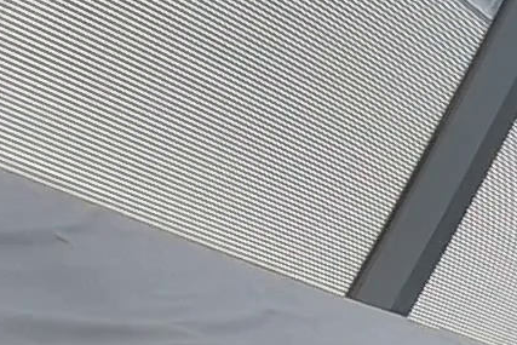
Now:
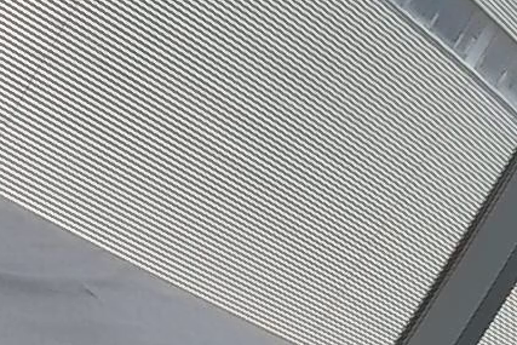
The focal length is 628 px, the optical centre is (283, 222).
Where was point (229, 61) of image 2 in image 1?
out of view
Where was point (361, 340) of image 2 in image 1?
[336, 252]
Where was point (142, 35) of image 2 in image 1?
out of view
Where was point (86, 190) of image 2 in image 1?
[58, 128]
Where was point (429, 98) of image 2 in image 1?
[388, 7]
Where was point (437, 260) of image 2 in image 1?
[408, 165]
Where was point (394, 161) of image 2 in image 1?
[357, 72]
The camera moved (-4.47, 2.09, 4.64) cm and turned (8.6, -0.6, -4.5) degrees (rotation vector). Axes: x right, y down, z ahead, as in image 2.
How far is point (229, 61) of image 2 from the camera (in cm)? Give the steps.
In image 1: out of view, so can't triangulate
Estimated depth ≈ 114.8 cm
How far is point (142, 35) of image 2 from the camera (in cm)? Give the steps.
In image 1: out of view, so can't triangulate
Estimated depth ≈ 107.6 cm
